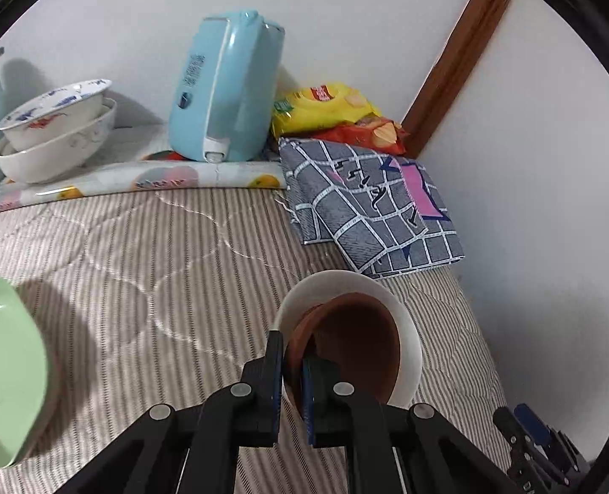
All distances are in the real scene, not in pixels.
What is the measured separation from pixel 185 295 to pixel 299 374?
14.7 cm

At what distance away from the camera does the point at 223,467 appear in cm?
4.1

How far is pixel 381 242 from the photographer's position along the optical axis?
244mm

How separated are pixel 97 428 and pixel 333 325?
186mm

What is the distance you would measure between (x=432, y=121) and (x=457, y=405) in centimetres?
55.6

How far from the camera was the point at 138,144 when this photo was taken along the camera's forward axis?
309 mm

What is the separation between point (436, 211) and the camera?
0.372 m

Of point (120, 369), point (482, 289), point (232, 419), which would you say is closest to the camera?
point (232, 419)

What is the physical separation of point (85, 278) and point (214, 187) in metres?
0.181

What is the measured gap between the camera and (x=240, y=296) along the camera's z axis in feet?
0.729

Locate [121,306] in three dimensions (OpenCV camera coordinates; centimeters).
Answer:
(-15.1, 4.6, 17.3)

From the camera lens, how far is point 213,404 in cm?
6.3

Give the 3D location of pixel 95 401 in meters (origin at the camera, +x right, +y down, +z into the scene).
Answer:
(-0.153, 0.109, 0.119)

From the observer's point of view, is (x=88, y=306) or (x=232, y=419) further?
(x=88, y=306)

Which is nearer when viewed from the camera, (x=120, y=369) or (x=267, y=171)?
(x=120, y=369)

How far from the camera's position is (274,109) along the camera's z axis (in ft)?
1.157

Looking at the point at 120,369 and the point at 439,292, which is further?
the point at 439,292

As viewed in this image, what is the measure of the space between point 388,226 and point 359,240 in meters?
0.091

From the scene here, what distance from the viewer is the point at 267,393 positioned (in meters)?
0.073

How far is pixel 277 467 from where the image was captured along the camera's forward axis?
0.457 ft

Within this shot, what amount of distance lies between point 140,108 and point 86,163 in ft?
0.484

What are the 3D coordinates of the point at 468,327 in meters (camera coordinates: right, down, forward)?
(0.244, 0.110, 0.315)

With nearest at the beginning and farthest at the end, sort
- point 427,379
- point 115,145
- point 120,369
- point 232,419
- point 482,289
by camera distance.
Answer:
1. point 232,419
2. point 120,369
3. point 427,379
4. point 115,145
5. point 482,289
